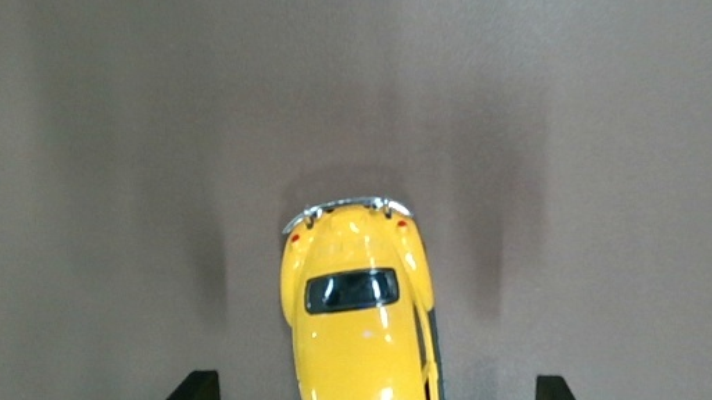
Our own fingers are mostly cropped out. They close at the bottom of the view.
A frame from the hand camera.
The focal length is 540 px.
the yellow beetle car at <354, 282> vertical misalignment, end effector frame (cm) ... up by 3
